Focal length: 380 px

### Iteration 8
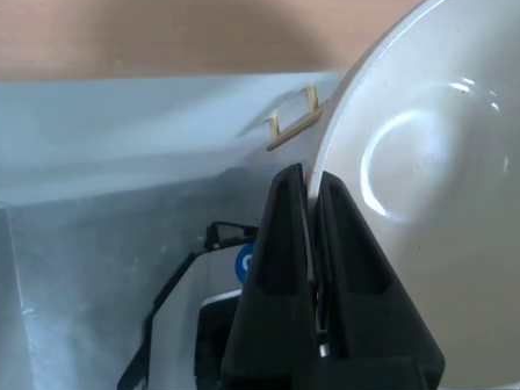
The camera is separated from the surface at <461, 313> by 6.4 in.
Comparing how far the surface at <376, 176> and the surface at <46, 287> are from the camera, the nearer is the surface at <376, 176>.
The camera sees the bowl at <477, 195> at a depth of 6.8 in.

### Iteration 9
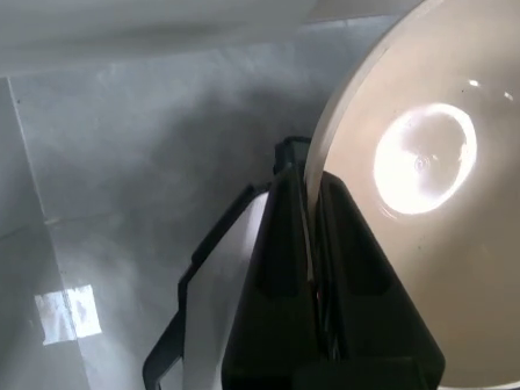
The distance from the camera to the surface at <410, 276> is 6.2 in.
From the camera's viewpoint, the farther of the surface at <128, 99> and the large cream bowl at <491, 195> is the surface at <128, 99>.
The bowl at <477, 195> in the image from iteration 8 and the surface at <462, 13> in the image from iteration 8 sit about 3.3 in from each other.
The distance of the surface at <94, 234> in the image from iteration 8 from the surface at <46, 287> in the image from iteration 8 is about 5.5 in.
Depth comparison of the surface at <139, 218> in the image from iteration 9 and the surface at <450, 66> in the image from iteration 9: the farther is the surface at <139, 218> in the image from iteration 9.
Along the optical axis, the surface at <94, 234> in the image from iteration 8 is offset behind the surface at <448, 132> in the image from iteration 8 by 26.4 in.
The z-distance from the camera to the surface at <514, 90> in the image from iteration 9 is 5.6 in.
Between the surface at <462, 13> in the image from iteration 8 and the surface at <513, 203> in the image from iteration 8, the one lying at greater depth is the surface at <513, 203> in the image from iteration 8.
